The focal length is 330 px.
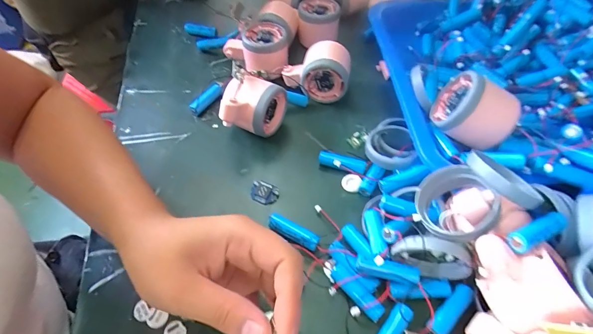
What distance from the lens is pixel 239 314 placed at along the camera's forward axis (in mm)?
165

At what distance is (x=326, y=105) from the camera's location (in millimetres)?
411

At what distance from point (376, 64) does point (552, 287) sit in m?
0.32

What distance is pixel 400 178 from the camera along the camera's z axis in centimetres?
31.3

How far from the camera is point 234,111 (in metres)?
0.32

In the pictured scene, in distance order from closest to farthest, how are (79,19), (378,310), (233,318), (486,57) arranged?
(233,318) → (378,310) → (486,57) → (79,19)

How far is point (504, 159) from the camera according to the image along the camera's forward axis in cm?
28.0

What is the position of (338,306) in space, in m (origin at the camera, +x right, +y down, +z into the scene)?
(0.034, 0.114, 0.269)

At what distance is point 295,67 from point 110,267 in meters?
0.29

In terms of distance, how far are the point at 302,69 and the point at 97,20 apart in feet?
1.59

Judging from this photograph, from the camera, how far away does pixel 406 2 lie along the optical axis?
1.535 feet

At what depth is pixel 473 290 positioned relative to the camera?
25.9 cm

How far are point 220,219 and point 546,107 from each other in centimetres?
40.8

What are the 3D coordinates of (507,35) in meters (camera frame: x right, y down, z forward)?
(0.264, -0.165, 0.410)

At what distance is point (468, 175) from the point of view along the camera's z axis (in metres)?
0.26

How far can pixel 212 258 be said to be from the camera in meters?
0.18

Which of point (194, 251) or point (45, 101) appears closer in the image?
point (194, 251)

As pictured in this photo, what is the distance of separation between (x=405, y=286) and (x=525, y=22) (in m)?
0.36

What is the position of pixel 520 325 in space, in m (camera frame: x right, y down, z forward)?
(0.151, 0.107, 0.221)

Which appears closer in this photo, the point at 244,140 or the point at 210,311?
the point at 210,311

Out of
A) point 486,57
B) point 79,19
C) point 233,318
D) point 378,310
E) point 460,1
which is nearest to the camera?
point 233,318

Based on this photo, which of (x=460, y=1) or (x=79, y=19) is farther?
(x=79, y=19)

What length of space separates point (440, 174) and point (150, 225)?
22.5 cm
